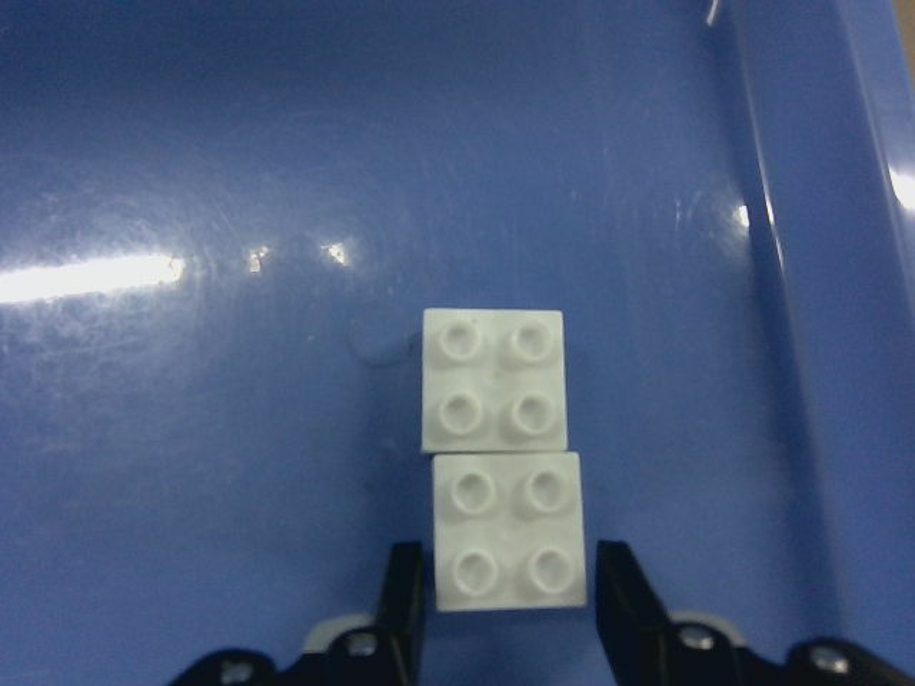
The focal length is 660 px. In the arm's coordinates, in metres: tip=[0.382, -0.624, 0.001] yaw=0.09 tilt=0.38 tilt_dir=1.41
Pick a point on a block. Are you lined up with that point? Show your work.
Block: pixel (509, 536)
Spot straight below the gripper: (509, 582)
Gap right in the picture: about -0.003 m
Gap up in the picture: about 0.011 m
Picture right, in the arm's axes = (cos(yaw), sin(yaw)) = (cos(0.09), sin(0.09)) = (0.996, 0.090)
Picture up, in the arm's axes = (-sin(yaw), cos(yaw)) = (-0.090, 0.996)
Move = gap right * picture right + gap up * picture up = -0.003 * (0.996, 0.090) + 0.011 * (-0.090, 0.996) = (-0.004, 0.011) m
Goal = tip + move = (0.382, -0.624) + (-0.004, 0.011) = (0.378, -0.613) m
Length of the move = sqrt((-0.004)^2 + 0.011^2) = 0.012 m
Lined up (within 0.02 m)? 0.012 < 0.02, so yes
